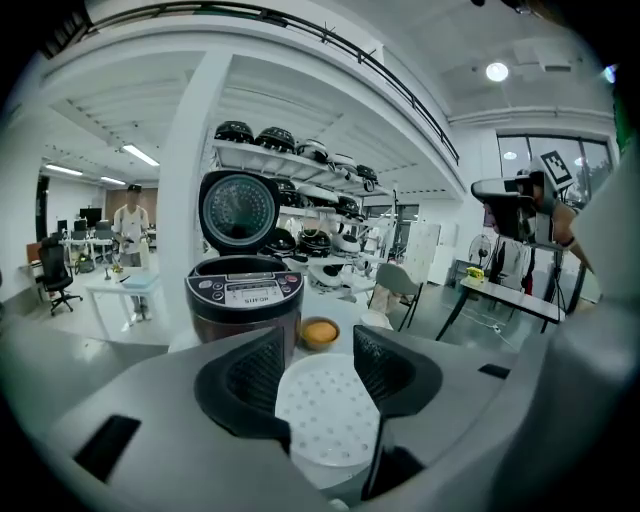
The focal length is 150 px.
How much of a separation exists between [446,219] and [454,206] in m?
0.46

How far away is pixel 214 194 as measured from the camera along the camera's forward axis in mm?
396

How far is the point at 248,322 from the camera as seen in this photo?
0.648 ft

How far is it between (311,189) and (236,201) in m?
0.93

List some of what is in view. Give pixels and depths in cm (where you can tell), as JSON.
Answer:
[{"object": "steamer tray", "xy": [325, 414]}, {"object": "rice cooker", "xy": [244, 295], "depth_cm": 21.4}]

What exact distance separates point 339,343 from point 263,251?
42.93 inches

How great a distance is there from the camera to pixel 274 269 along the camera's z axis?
18.49 inches

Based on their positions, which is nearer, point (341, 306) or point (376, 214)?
point (341, 306)

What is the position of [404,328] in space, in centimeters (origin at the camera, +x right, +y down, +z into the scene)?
(109.7, 94.2, 171.1)

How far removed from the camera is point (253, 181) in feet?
1.46

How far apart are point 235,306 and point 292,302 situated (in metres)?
0.09

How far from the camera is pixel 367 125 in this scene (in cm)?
161.0

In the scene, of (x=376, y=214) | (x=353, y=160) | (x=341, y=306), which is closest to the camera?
(x=341, y=306)

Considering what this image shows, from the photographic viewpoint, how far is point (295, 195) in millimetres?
1231

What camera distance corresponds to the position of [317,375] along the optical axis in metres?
0.29

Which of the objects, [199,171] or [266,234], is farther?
[199,171]

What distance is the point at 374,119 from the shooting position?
136.6 cm

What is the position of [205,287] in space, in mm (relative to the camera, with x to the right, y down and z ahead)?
(-180, 49, 202)
